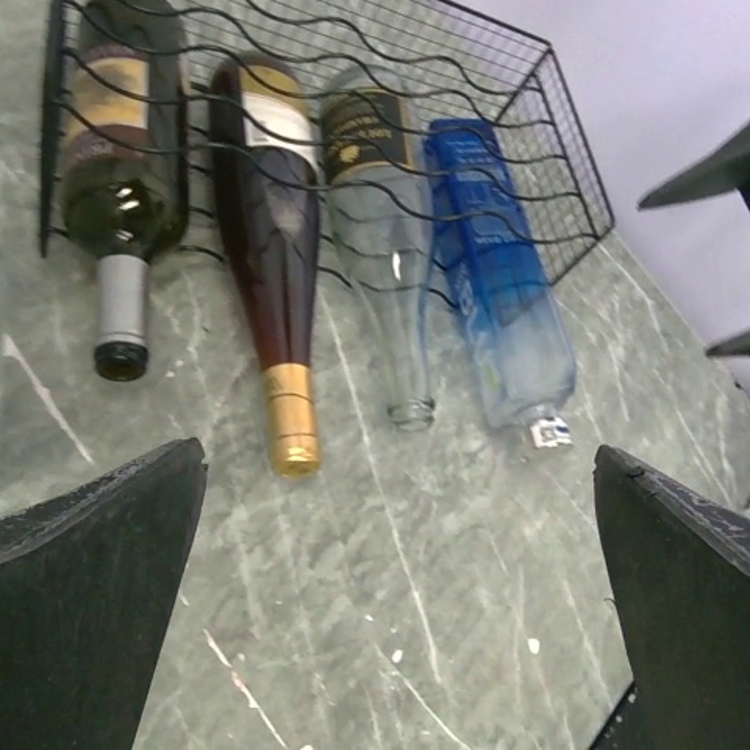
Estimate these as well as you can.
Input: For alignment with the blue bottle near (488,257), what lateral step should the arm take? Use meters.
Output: 0.052 m right
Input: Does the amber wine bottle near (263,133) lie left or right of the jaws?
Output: Left
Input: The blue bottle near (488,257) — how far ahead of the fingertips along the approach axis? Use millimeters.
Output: 327 mm
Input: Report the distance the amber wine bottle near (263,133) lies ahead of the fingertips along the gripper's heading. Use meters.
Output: 0.337 m
